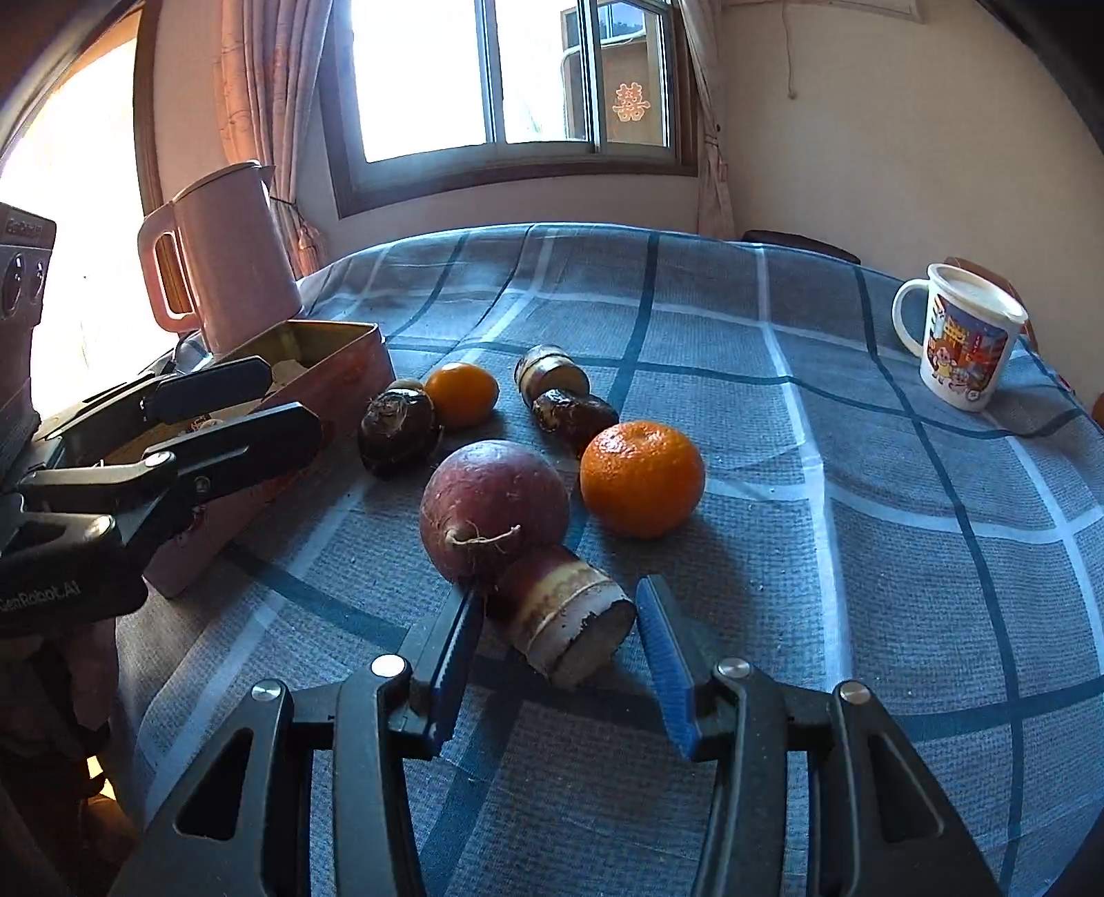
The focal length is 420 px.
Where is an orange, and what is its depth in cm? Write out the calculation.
Pixel: (642, 475)
Edge pixels: (580, 479), (704, 479)
Span in pixels = 704 - 580 = 124 px
Physical span ≈ 4.6 cm
Depth = focal length · physical span / span in pixels = 420 · 4.6 / 124 = 15.6 cm
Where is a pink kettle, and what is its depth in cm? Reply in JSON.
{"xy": [232, 259], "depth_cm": 32.3}
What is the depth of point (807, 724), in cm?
6.1
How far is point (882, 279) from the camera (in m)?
0.288
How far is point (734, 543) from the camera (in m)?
0.155
